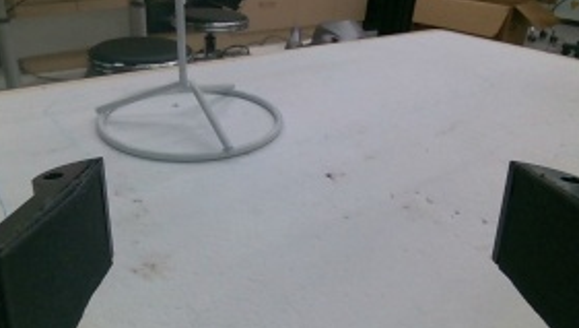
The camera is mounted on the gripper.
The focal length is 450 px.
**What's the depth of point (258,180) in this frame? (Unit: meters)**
Approx. 0.267 meters.

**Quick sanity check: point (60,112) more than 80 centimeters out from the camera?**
No.

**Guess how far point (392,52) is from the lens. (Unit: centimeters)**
Approx. 56.7 centimeters.

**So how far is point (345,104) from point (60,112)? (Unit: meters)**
Approx. 0.232 meters.

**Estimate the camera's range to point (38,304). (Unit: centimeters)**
Approx. 6.4 centimeters.

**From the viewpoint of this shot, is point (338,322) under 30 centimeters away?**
Yes.

